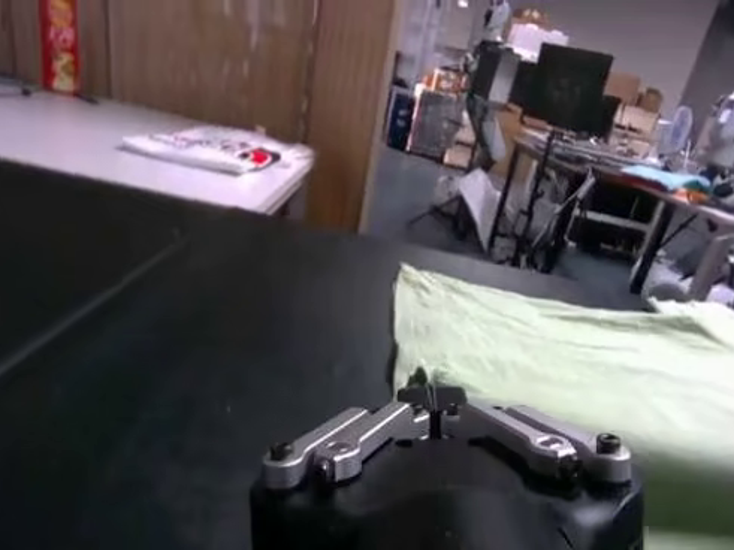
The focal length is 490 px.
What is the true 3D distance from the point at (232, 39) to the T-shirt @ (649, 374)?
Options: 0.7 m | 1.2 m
1.2 m
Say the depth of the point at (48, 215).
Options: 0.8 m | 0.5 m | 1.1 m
0.5 m
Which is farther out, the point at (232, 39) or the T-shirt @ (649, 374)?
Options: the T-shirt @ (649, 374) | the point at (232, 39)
the point at (232, 39)
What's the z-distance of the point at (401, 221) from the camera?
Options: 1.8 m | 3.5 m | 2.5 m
3.5 m
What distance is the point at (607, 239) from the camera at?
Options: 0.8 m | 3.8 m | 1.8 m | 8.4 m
3.8 m
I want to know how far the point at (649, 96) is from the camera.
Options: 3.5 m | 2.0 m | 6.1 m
6.1 m
